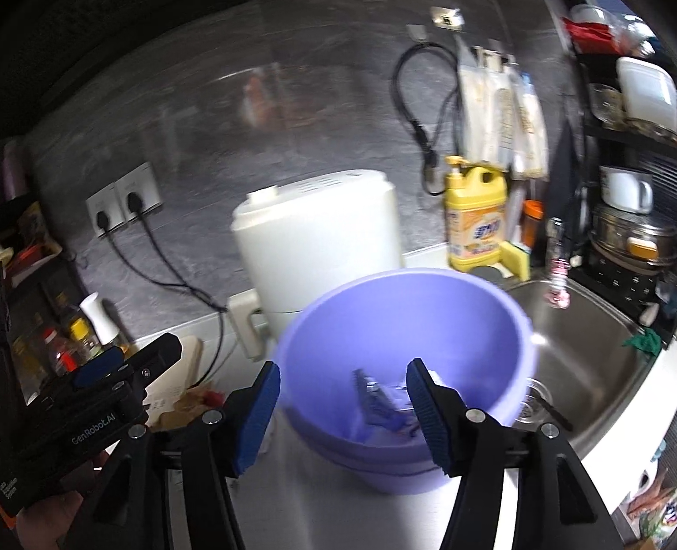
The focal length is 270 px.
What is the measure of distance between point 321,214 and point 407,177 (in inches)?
12.42

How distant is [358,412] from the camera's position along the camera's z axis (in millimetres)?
265

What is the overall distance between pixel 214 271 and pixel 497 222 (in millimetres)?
589

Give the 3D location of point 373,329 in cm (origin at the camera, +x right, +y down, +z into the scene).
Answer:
(3.7, 5.7, 28.2)

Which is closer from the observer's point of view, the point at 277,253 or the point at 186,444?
the point at 186,444

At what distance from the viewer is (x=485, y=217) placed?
48.5cm

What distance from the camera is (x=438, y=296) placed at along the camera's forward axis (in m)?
0.255

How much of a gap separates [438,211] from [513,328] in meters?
0.434

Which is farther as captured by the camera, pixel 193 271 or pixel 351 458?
pixel 193 271

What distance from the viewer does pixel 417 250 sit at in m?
0.579

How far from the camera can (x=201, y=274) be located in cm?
49.2

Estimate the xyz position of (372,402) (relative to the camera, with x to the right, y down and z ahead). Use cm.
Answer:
(3.2, 11.9, 23.3)

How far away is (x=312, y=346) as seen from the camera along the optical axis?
241 mm

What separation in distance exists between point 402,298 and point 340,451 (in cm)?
17.7

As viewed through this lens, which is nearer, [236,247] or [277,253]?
[277,253]

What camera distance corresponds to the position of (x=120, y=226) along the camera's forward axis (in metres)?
0.402

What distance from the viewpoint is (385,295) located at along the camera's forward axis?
27.3 cm

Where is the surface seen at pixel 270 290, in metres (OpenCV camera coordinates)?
(-0.078, 0.017, 0.305)

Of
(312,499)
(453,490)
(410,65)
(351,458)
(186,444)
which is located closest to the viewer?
(186,444)

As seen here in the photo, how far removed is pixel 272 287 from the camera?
0.300m

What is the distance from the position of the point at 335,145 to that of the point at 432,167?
0.200 metres

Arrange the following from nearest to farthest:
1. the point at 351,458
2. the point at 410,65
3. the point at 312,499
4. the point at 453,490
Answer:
the point at 351,458, the point at 453,490, the point at 312,499, the point at 410,65

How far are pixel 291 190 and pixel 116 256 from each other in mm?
413
